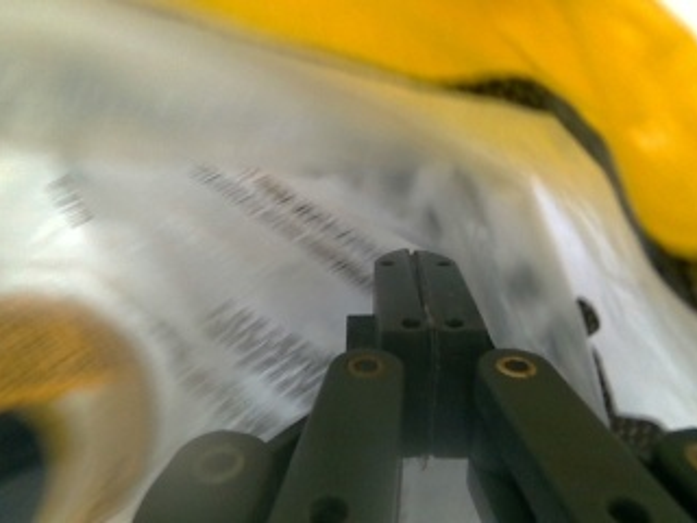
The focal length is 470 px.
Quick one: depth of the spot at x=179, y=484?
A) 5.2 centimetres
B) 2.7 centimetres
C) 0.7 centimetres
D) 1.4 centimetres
A
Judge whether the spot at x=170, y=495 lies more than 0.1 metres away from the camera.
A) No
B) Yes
A
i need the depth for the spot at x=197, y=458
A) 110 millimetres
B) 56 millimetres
B
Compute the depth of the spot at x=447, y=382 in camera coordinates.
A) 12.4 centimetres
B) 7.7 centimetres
B
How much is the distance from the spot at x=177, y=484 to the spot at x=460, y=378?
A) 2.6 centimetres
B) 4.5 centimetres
B
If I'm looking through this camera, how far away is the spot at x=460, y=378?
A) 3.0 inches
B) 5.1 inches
A
